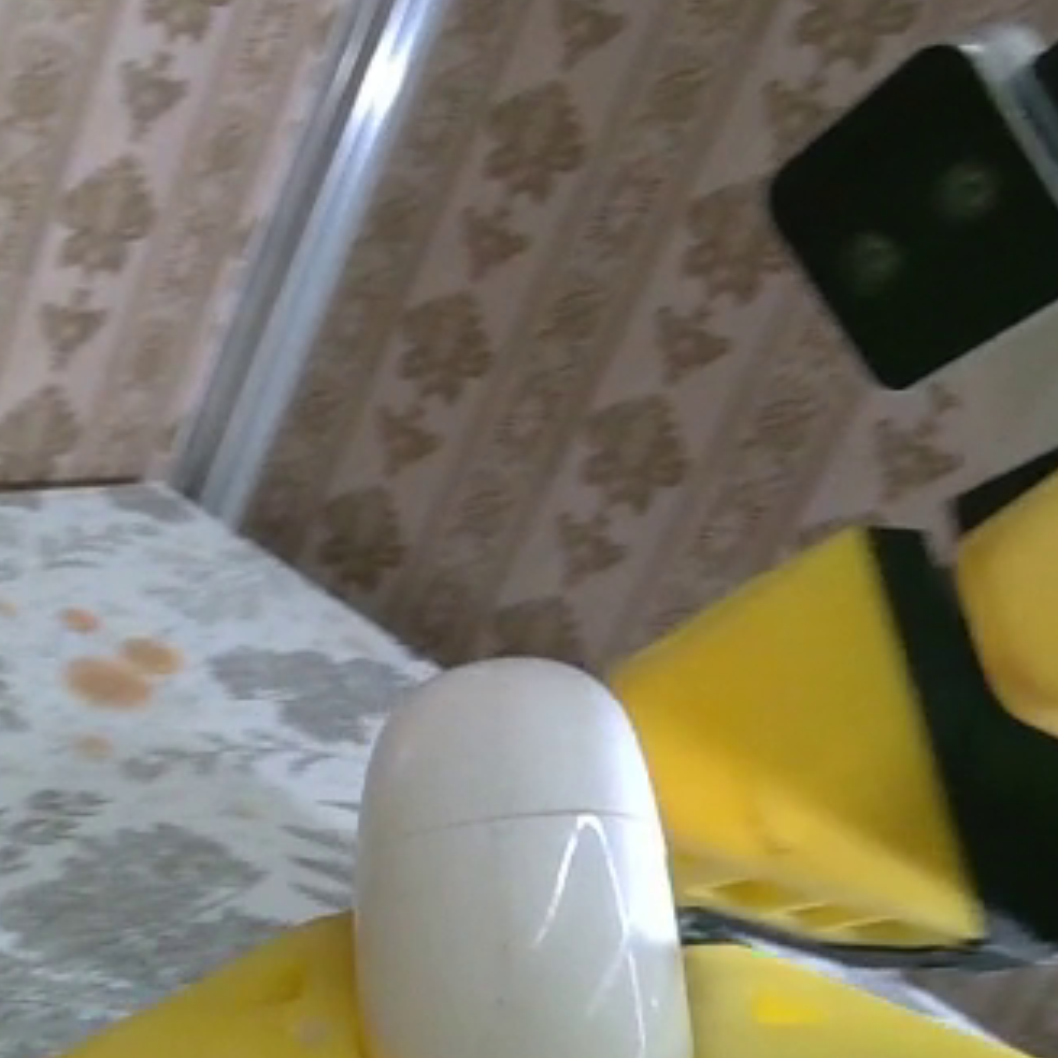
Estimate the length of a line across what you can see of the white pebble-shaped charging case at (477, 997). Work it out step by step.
Real span ≈ 1.8 cm
Opposite edges: (361, 1014), (681, 968)
Span in pixels = √((681 - 361)² + (1014 - 968)²) = 323 px
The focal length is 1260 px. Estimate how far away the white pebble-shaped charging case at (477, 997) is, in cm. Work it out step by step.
Depth = focal length · real span / span in pixels = 1260 · 1.8 / 323 = 7.0 cm
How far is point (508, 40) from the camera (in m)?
0.75
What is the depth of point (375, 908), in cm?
7.5
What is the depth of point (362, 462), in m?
0.82
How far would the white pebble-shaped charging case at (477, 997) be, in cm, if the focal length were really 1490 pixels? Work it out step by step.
Depth = focal length · real span / span in pixels = 1490 · 1.8 / 323 = 8.3 cm
